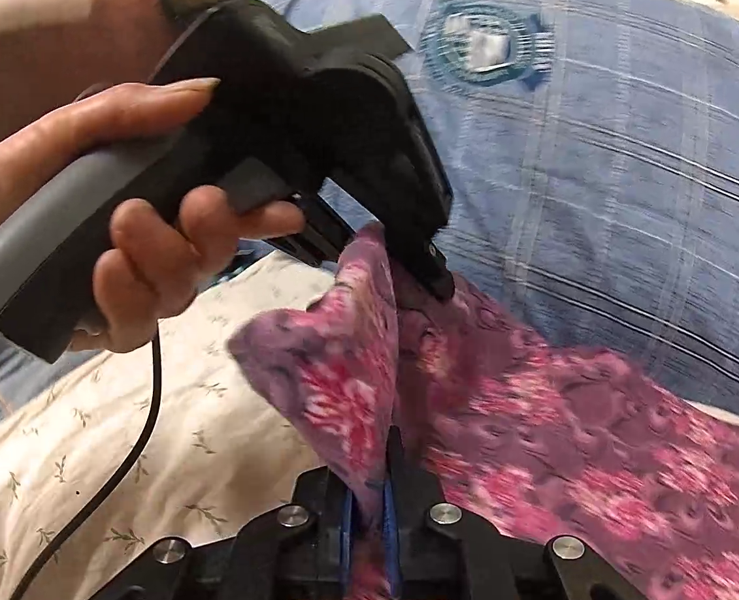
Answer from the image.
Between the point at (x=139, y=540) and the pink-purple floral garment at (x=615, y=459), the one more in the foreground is the point at (x=139, y=540).
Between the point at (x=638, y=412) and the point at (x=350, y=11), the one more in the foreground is the point at (x=638, y=412).
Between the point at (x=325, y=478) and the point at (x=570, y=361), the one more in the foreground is the point at (x=325, y=478).
